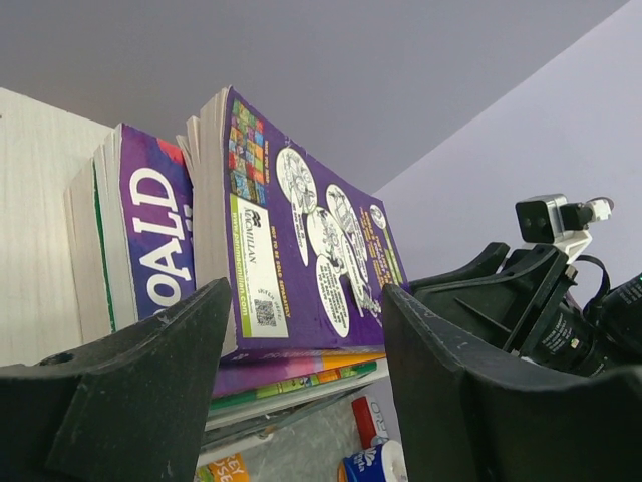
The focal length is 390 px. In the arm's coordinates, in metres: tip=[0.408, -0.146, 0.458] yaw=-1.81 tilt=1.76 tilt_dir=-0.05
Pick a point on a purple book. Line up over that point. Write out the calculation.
Purple book: pixel (313, 256)
Going straight down, the gripper lands at: (249, 331)
Offset right in the image: about 0.027 m
Offset up in the image: about 0.070 m
Image right, in the arm's axes = (cos(yaw), sin(yaw)) = (cos(-1.81), sin(-1.81)) = (-0.237, -0.972)
Image up, in the arm's axes = (-sin(yaw), cos(yaw)) = (0.972, -0.237)
Move = offset right * image right + offset up * image up = 0.027 * (-0.237, -0.972) + 0.070 * (0.972, -0.237) = (0.062, -0.043) m
Goal = tip + move = (0.408, -0.146) + (0.062, -0.043) = (0.470, -0.189) m
Length of the move = sqrt(0.062^2 + (-0.043)^2) = 0.075 m
Lined up before moving (within 0.02 m)? 0.075 >= 0.02, so no
